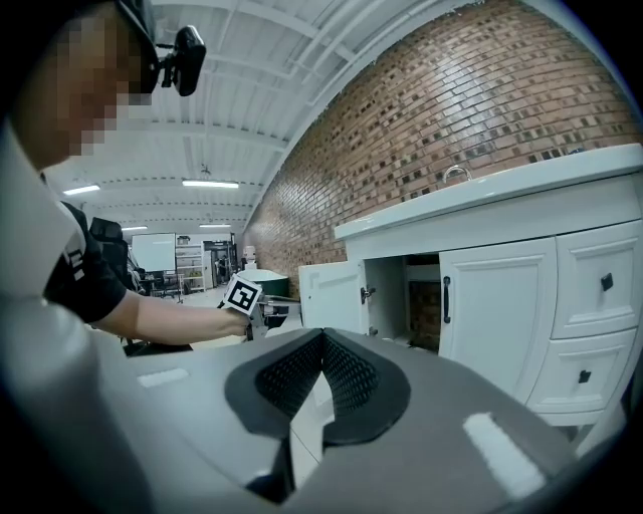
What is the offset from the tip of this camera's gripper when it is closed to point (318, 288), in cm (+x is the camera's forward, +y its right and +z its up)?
(33.6, -0.5, -4.7)

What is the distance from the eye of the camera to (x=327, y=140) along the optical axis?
1.383 meters

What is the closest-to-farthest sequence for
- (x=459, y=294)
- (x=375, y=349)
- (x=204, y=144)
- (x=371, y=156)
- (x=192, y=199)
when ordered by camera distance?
(x=375, y=349) → (x=459, y=294) → (x=371, y=156) → (x=204, y=144) → (x=192, y=199)

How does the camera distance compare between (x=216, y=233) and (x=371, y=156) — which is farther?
(x=216, y=233)

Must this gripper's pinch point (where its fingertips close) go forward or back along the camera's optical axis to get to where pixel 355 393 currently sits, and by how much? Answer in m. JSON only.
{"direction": "back", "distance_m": 0.039}

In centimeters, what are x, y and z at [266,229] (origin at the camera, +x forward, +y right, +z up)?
(327.0, -126.5, 57.2)

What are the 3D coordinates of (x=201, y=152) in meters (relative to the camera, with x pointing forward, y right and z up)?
(1.994, -2.202, 1.864)

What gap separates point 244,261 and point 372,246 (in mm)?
4212

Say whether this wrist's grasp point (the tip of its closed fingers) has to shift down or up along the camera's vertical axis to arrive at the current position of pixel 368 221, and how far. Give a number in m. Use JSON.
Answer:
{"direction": "up", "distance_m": 0.163}

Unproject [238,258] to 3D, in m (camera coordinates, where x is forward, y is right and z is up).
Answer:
(4.507, -2.709, -0.120)

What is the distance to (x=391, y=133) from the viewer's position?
823mm

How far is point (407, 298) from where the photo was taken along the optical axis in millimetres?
818

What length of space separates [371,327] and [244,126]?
2.964 metres

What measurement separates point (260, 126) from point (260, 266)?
3.155 meters

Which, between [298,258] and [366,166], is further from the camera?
[298,258]

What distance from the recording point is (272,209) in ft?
9.447

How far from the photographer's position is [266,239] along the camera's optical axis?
331.7cm

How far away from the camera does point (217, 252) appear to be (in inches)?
184.65

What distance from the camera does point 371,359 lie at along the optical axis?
6.8 cm

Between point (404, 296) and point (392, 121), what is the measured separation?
1.167m

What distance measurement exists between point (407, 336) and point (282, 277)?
2043 millimetres

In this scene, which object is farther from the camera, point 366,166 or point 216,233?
point 216,233

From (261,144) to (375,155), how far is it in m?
2.074

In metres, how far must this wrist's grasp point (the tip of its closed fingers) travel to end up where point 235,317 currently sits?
0.282

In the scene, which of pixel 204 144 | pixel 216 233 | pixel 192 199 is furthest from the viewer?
pixel 216 233

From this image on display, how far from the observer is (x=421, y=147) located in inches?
27.06

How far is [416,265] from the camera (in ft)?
2.547
